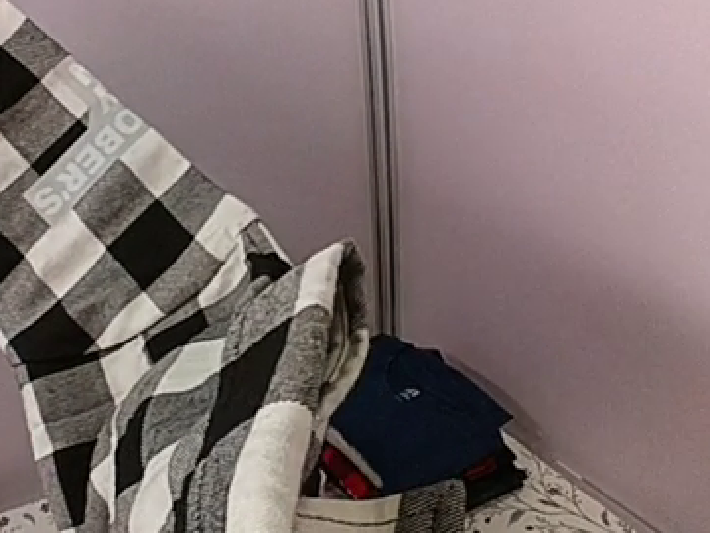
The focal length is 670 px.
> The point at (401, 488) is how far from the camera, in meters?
0.707 m.
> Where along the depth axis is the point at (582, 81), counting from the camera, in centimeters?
65.5 cm, roughly.
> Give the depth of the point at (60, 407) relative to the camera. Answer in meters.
The point at (60, 407) sits about 0.293 m away.
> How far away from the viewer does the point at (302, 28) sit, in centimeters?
About 84.0 cm from the camera.
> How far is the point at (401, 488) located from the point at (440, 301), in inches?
I'd say 13.6 in.
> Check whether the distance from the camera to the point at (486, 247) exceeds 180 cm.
No
